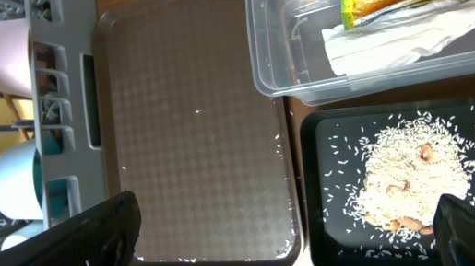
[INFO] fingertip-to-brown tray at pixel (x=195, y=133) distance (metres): 0.351
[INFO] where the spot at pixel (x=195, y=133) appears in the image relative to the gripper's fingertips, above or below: above
